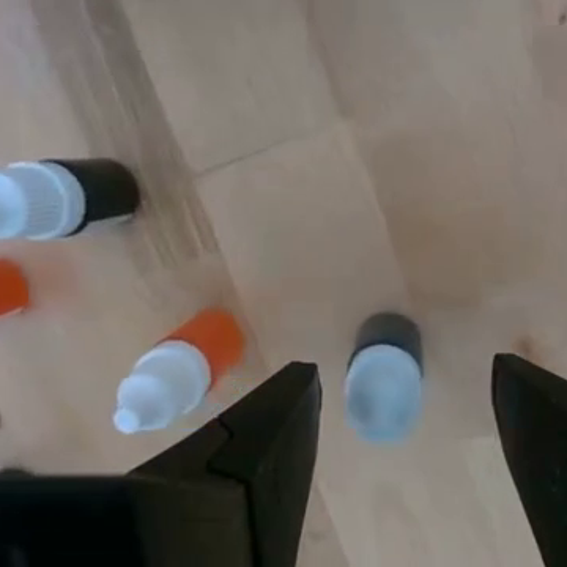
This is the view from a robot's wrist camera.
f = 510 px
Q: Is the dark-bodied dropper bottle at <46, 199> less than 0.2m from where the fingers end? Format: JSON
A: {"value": true}
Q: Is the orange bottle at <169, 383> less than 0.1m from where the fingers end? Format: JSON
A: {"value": true}
